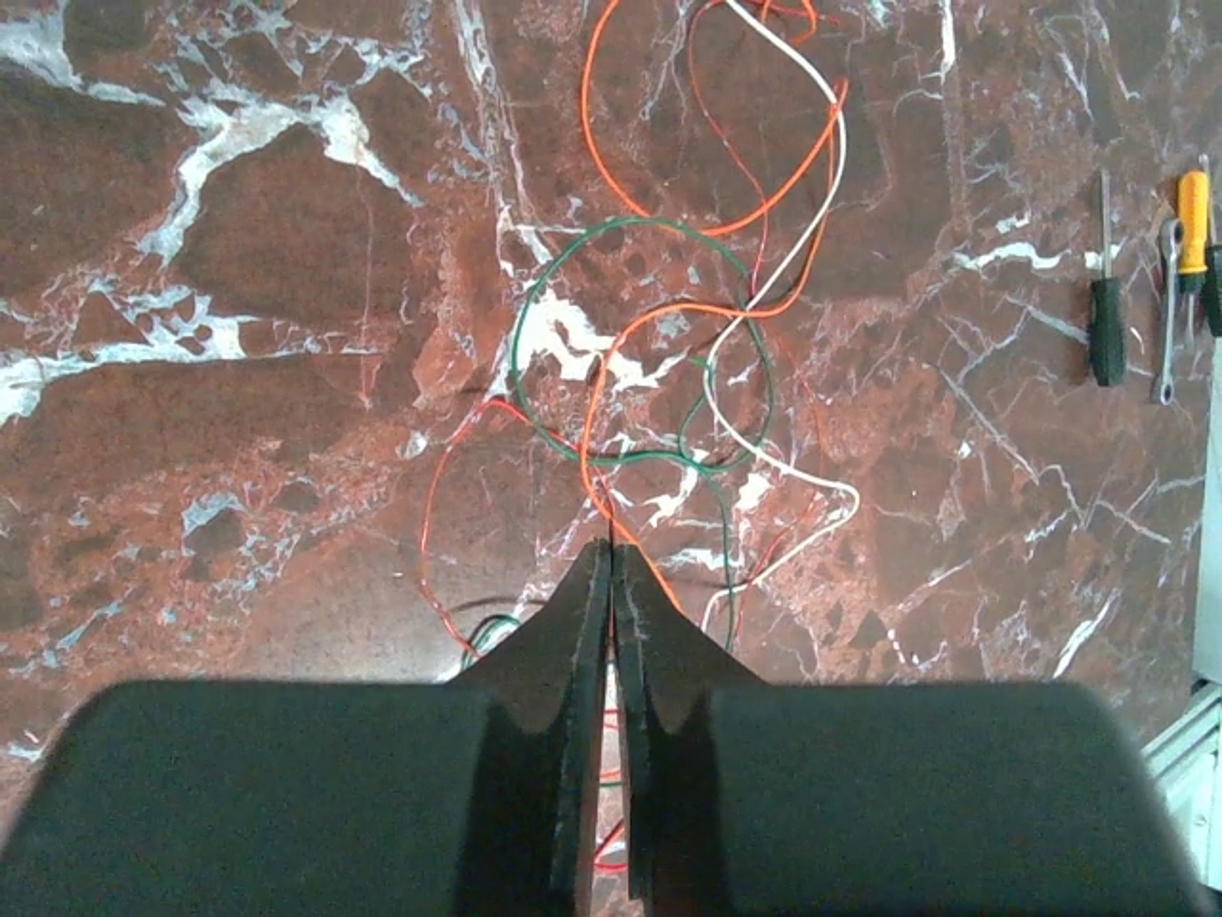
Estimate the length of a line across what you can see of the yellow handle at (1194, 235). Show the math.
Actual size ≈ 7.4 cm
Opposite edges: (1194, 170), (1194, 274)
Apparent size = 274 - 170 = 104 px
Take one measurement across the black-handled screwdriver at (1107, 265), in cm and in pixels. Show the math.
Actual size ≈ 14.2 cm
Opposite edges: (1107, 174), (1107, 386)
Apparent size = 386 - 174 = 212 px
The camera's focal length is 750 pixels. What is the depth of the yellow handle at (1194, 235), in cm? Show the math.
Distance from the camera = focal length * actual size / apparent size = 750 * 7.4 / 104 = 53.4 cm
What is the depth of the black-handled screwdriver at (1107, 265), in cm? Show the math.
Distance from the camera = focal length * actual size / apparent size = 750 * 14.2 / 212 = 50.2 cm
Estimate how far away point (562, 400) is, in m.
0.300
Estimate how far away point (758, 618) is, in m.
0.375
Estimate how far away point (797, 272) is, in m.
0.358
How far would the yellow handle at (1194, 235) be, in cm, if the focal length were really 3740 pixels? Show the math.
Distance from the camera = focal length * actual size / apparent size = 3740 * 7.4 / 104 = 266.1 cm
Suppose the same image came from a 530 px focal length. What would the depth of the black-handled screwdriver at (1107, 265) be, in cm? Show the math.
Distance from the camera = focal length * actual size / apparent size = 530 * 14.2 / 212 = 35.5 cm
